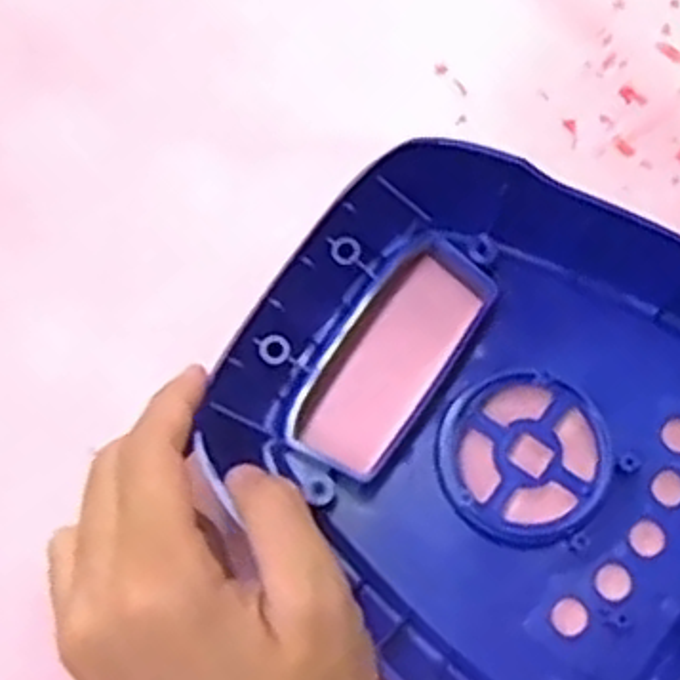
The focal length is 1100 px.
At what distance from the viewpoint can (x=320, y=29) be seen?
0.40m

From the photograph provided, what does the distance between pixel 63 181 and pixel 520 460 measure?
0.18 m

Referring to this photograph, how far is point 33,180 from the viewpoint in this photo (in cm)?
38.5

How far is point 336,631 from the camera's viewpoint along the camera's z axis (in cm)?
29.0

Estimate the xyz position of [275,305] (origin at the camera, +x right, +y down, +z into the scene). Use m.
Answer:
(-0.020, -0.011, 0.349)

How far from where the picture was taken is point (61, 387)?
377 mm

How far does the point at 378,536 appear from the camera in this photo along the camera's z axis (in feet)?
1.17

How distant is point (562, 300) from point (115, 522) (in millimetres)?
169

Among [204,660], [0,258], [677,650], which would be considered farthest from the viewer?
[0,258]

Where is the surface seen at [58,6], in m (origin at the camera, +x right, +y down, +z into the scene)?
(-0.101, -0.120, 0.397)

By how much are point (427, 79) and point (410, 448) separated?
13.8 centimetres

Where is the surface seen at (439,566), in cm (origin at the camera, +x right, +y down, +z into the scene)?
(3.2, 7.3, 35.4)

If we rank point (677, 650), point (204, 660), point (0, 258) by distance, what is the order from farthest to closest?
point (0, 258) > point (677, 650) > point (204, 660)

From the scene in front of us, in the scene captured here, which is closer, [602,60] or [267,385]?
[267,385]

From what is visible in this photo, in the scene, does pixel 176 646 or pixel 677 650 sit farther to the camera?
pixel 677 650

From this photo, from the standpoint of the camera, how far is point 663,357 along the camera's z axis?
374 mm

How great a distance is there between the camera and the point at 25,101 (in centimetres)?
39.0

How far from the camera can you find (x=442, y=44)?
0.41 meters

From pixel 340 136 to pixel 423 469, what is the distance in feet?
0.40

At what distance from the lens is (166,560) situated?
11.19 inches

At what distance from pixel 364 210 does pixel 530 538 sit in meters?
0.12

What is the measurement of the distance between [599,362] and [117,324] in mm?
165
